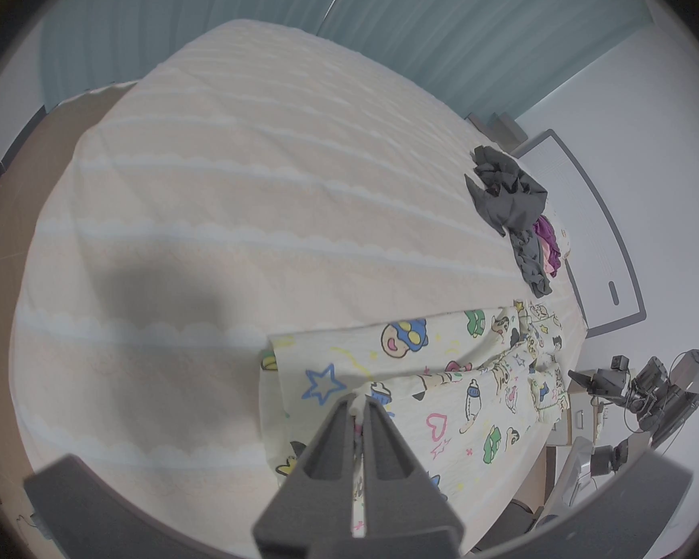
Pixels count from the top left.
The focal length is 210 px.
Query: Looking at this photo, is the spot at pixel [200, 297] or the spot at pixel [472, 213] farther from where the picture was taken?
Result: the spot at pixel [472, 213]
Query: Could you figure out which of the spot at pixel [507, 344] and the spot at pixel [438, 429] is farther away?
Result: the spot at pixel [507, 344]
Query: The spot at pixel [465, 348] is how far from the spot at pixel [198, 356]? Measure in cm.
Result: ~25 centimeters
